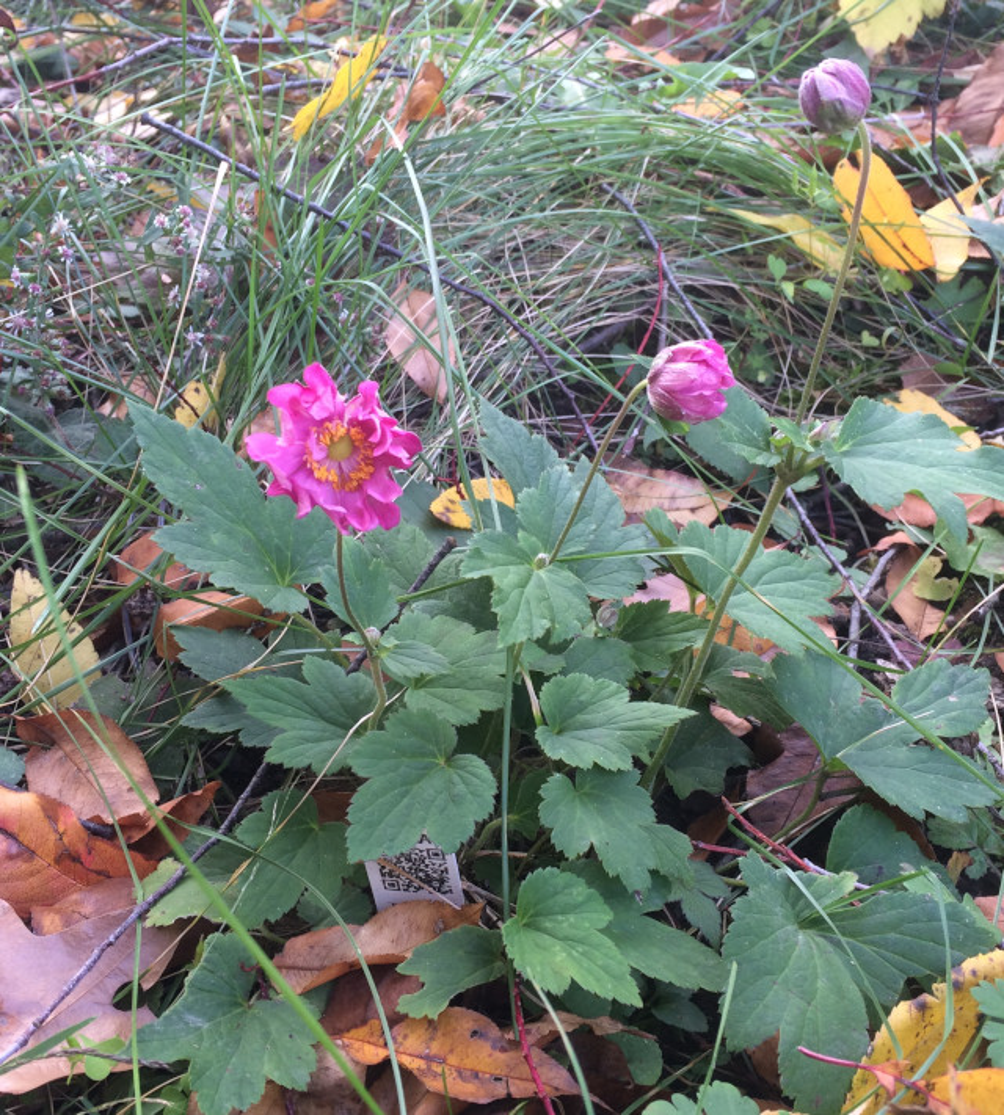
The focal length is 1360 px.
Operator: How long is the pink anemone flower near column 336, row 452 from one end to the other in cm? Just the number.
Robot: 6
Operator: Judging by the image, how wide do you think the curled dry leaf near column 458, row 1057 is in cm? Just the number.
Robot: 3
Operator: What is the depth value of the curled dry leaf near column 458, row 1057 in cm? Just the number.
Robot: 48
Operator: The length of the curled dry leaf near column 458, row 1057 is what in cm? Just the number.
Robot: 9
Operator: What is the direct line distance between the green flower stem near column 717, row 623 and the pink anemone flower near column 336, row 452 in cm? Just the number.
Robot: 16
